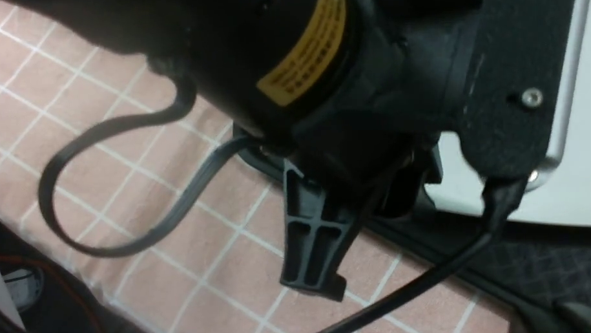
Query: In this image, which is closer: the surface at 150,330 or the surface at 569,7?
Result: the surface at 569,7
Query: In this image, which is closer: the surface at 185,308 or the surface at 179,55?
Result: the surface at 179,55
Query: In this image, which is closer: the surface at 82,277 or the surface at 119,15?
Result: the surface at 119,15
Query: Is the surface at 566,199 at less than 10 cm from the camera? Yes or no?
Result: no
Query: How far is the surface at 150,330 away from the surface at 82,277?
Result: 6.2 cm
Query: The surface at 119,15 to the surface at 566,199, how far?
Result: 27.0 cm
